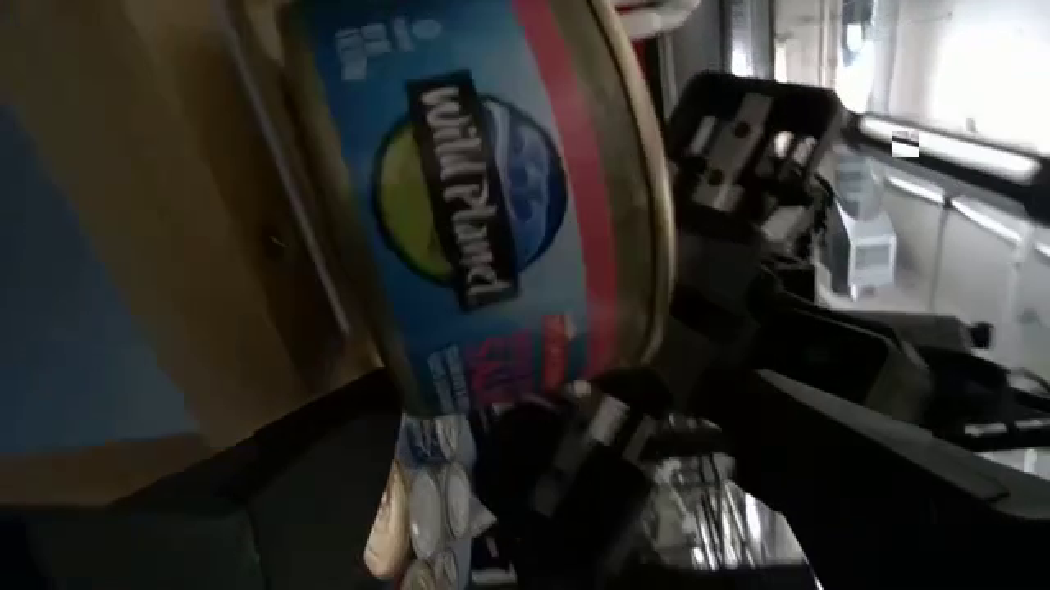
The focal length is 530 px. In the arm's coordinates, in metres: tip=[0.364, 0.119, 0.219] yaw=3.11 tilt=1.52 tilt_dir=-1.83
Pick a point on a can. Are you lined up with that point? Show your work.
Can: pixel (476, 113)
Where the gripper would land if it went straight down: (55, 477)
Error right in the image ≈ -0.060 m, after correcting for the viewing angle (in raw pixels, the point is right of the landing spot)
Error up in the image ≈ -0.007 m, after correcting for the viewing angle (in raw pixels, the point is above the landing spot)
Image right, in the arm's axes = (cos(yaw), sin(yaw)) = (cos(3.11), sin(3.11)) = (-1.000, 0.032)
Image up, in the arm's axes = (-sin(yaw), cos(yaw)) = (-0.032, -1.000)
Move = error right · image right + error up · image up = -0.060 · (-1.000, 0.032) + (-0.007) · (-0.032, -1.000) = (0.060, 0.005) m
Target = tip + move = (0.364, 0.119) + (0.060, 0.005) = (0.424, 0.124) m
Length of the move = √(0.060² + 0.005²) = 0.060 m
Lined up (within 0.02 m)? 0.060 ≥ 0.02, so no
